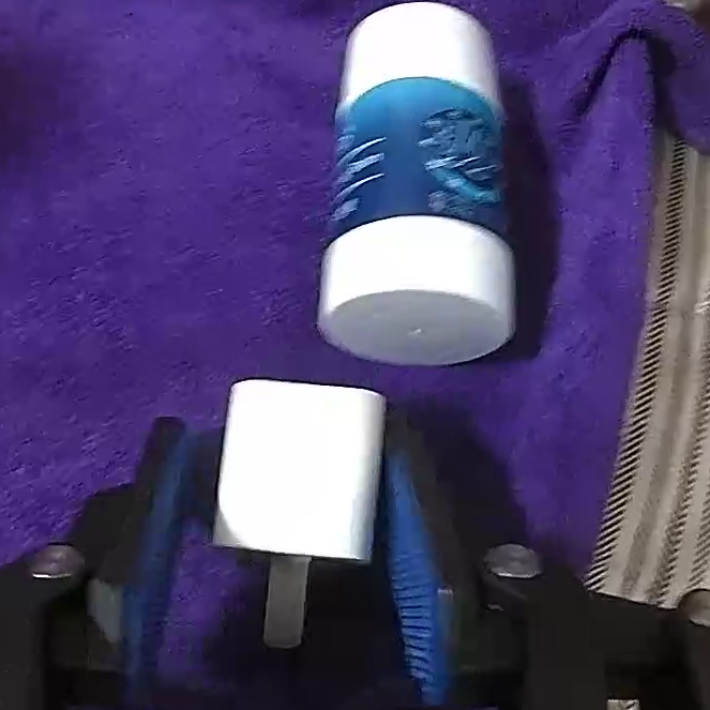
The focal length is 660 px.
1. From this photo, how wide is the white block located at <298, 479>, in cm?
Around 2.5 cm.
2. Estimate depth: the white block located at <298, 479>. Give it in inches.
Around 3.9 in.
